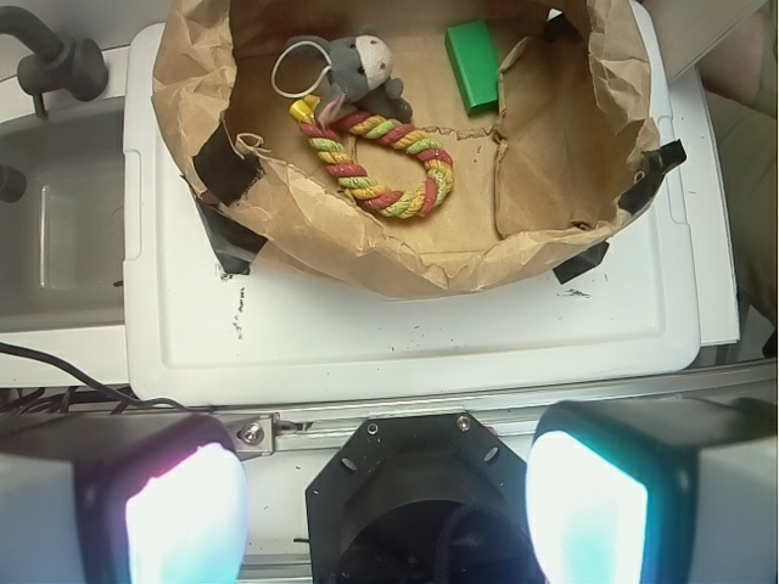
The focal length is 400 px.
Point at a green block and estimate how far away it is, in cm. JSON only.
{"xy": [469, 41], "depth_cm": 27.2}
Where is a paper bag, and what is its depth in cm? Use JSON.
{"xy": [548, 169], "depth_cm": 28.0}
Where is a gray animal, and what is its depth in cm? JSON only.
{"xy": [360, 79], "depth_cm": 24.0}
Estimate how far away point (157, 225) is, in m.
0.282
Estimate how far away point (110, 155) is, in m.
0.349
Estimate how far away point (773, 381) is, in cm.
26.8
